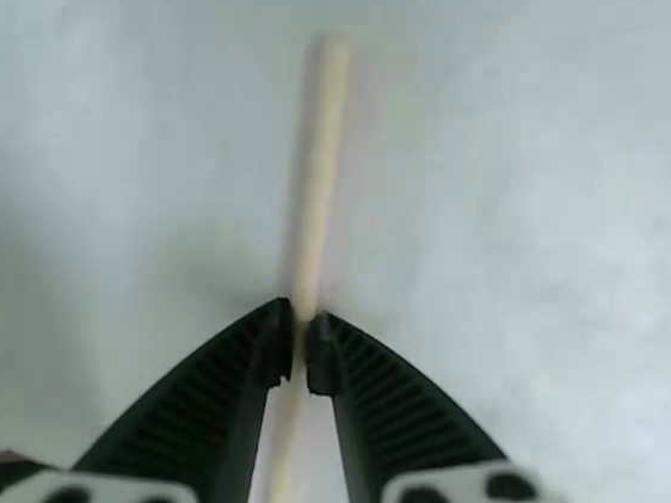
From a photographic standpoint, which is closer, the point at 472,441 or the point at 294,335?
the point at 472,441

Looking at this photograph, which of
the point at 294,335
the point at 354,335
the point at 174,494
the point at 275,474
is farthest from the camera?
the point at 275,474

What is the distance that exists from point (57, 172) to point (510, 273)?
11.6cm

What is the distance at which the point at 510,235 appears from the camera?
0.13 metres

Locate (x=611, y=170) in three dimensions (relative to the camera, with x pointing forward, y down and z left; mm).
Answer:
(123, -19, -63)

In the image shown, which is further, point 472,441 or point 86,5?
point 86,5

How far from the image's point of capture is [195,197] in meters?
0.14

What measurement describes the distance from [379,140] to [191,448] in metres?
0.08

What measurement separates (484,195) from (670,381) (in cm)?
6.8

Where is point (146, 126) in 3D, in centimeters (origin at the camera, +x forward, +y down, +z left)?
(13.2, -3.0, 4.6)

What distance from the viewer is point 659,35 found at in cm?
11.5

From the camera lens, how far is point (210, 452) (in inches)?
3.49

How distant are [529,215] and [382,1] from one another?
0.06 metres

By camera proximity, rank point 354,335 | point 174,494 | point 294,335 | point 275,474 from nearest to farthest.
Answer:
point 174,494
point 354,335
point 294,335
point 275,474

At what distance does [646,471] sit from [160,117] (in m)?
0.15

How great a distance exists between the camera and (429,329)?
13.9cm

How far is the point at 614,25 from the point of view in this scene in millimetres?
115

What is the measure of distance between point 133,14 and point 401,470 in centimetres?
11.3

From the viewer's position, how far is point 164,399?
99 millimetres

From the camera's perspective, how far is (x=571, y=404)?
14.0cm

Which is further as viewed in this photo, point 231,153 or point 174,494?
point 231,153

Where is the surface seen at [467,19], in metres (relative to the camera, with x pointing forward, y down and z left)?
(0.118, -0.050, -0.029)

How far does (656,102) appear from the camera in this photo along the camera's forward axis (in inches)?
4.65
